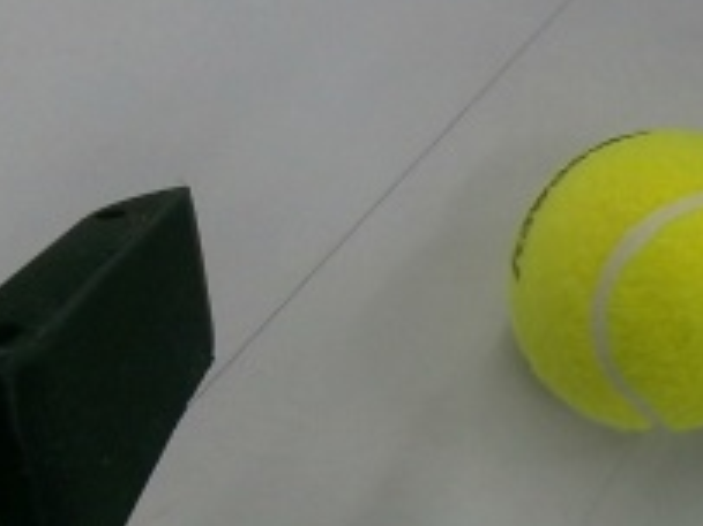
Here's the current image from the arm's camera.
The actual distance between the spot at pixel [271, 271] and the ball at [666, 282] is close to 0.10 m.
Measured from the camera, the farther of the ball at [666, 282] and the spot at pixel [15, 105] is the spot at pixel [15, 105].
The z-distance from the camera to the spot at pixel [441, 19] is 0.24 m.
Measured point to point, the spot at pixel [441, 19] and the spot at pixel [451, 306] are 0.10 m apart.
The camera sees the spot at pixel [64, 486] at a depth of 0.07 m.
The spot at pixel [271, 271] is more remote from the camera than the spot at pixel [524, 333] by 0.04 m.
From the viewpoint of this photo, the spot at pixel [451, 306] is 0.20 m away.
